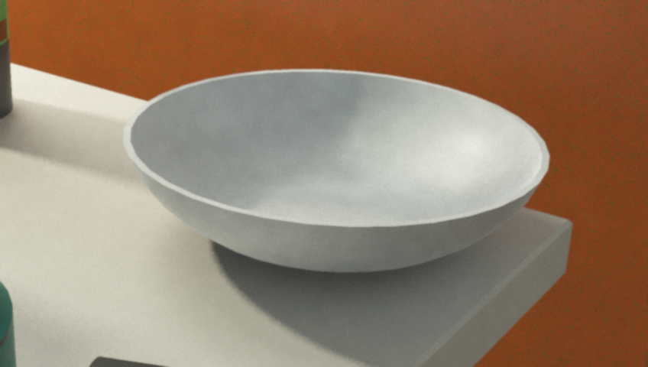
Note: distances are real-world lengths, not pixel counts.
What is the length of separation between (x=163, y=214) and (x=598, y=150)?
0.958 ft

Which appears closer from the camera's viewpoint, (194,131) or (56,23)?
(194,131)

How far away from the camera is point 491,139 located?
0.551 metres

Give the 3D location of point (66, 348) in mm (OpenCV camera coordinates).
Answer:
(-93, 59, 423)

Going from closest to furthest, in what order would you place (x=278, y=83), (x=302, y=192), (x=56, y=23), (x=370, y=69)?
1. (x=302, y=192)
2. (x=278, y=83)
3. (x=370, y=69)
4. (x=56, y=23)

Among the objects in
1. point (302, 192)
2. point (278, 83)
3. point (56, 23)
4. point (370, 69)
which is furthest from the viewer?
point (56, 23)

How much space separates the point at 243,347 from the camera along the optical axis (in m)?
0.430

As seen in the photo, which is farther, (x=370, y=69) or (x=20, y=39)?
(x=20, y=39)

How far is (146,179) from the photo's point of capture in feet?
1.529

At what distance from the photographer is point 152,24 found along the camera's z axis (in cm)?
85.4

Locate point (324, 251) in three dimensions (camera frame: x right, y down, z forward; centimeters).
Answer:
(0.0, 2.6, 44.0)

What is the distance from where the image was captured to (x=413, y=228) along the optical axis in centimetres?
43.3

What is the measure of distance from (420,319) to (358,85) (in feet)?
0.562

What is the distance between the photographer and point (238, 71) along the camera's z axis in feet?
2.708

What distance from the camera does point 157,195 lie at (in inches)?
18.35

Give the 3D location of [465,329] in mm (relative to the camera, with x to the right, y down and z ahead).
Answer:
(55, 57, 460)

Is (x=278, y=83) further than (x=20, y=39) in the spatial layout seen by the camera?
No

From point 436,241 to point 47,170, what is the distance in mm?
217

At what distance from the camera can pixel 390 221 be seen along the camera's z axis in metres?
0.527

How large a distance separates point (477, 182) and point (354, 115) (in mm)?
81

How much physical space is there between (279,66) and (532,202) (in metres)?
0.198

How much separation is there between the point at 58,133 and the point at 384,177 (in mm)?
176

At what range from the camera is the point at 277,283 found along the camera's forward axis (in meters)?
0.477
